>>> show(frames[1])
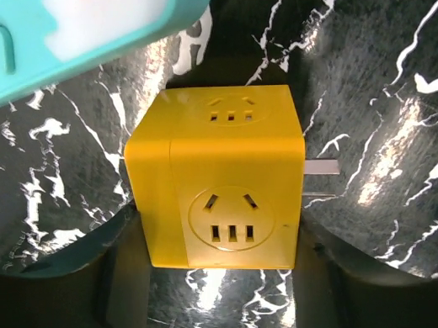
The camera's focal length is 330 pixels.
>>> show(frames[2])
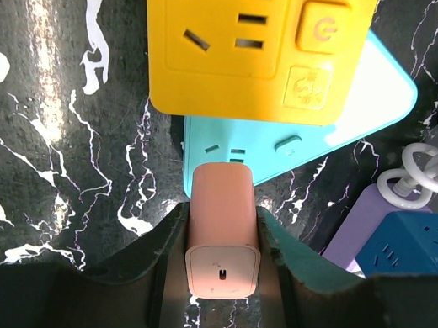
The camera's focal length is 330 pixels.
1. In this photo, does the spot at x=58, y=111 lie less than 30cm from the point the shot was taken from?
yes
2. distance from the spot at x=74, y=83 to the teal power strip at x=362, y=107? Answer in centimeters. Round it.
15
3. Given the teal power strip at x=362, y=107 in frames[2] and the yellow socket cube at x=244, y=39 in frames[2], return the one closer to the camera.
yellow socket cube
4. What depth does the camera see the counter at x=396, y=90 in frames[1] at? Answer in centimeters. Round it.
15
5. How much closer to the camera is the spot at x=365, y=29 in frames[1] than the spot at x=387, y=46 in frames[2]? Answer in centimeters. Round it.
6
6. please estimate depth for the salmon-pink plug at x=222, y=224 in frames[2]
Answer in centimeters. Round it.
12
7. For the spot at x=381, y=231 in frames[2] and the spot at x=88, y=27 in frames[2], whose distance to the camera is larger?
spot at x=381, y=231 in frames[2]
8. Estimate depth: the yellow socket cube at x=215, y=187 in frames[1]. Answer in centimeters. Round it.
11
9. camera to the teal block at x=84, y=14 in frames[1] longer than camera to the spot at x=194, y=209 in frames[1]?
no
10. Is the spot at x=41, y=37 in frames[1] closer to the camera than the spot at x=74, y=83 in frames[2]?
yes
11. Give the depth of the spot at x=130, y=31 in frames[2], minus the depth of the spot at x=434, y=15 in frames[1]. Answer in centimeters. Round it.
3
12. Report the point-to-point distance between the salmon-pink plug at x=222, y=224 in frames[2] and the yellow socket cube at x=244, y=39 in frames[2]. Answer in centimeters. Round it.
6
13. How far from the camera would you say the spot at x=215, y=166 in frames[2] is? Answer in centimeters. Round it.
14
